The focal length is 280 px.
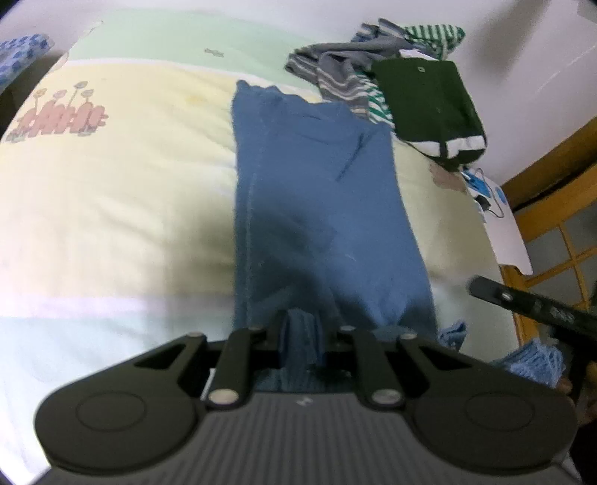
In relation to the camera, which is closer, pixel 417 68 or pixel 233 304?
pixel 233 304

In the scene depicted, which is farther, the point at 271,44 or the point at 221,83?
the point at 271,44

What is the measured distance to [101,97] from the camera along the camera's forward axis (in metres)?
0.214

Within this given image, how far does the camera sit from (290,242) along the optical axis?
0.229m

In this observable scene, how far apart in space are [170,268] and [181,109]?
0.611ft

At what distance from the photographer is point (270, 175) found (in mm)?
260

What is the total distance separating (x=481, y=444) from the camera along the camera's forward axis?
0.038 metres

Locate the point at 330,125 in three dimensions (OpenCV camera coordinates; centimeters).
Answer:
(3.1, -16.6, 34.7)

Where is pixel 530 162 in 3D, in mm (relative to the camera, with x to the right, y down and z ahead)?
(1108, -430, 999)

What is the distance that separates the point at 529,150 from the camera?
2.997 feet

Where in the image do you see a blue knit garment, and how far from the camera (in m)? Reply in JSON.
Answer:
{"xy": [317, 209], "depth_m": 0.262}

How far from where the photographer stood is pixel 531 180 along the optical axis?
3.644 feet

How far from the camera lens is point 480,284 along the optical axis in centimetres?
21.5

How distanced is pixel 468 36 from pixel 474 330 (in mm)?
683

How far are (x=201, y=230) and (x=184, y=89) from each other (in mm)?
196

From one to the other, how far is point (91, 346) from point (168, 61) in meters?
0.355

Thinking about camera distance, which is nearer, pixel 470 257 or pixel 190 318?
pixel 190 318

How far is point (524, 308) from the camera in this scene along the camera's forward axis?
0.176 m
